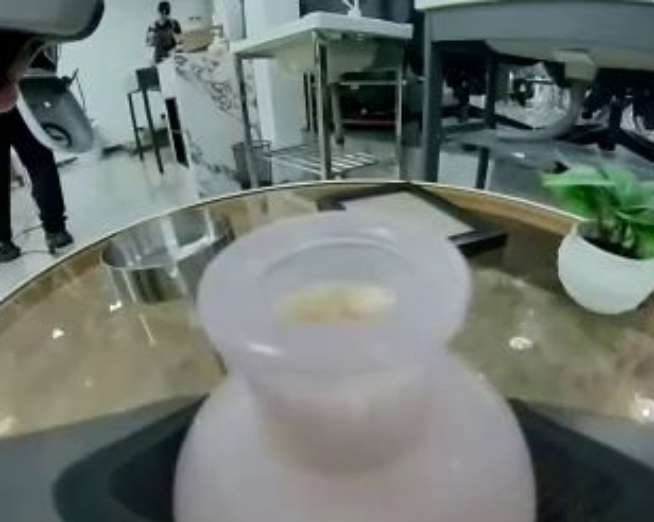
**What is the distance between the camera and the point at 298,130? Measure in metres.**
Estimated at 1.835 metres.

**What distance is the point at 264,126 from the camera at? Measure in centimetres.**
That's 176.1 centimetres.

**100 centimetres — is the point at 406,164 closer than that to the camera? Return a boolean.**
false

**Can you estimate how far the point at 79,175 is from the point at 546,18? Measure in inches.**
~163.4 inches

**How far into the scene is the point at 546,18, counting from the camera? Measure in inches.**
It's roughly 16.6 inches from the lens.

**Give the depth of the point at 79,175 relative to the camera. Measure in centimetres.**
I'd estimate 307.4 centimetres.

